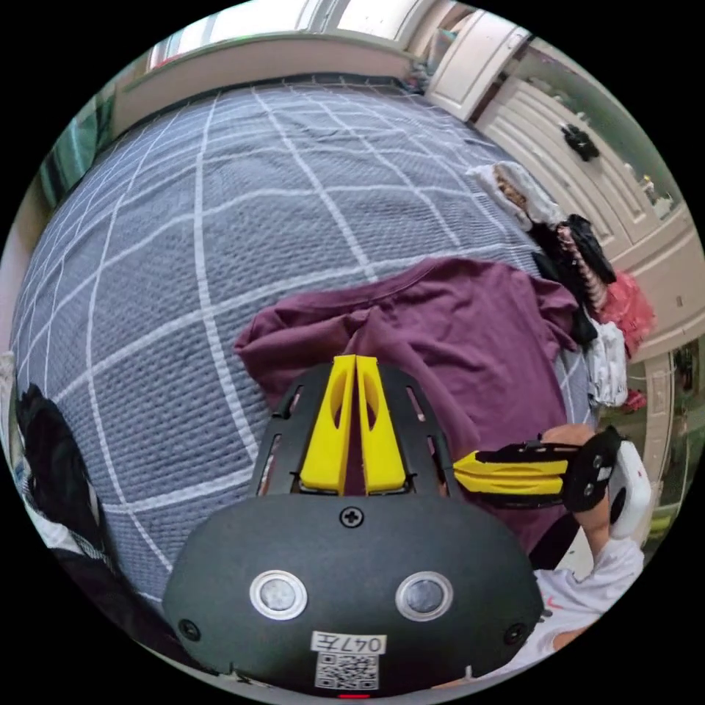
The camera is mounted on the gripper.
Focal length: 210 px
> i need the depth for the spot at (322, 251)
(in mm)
Approximately 223 mm.
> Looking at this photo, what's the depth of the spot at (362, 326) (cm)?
Approximately 18.6 cm.
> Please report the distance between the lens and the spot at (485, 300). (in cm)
Approximately 27.8 cm.
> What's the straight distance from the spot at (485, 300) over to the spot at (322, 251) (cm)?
Approximately 25.0 cm.
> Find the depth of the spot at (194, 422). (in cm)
Approximately 15.0 cm.
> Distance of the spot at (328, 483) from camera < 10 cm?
Yes.
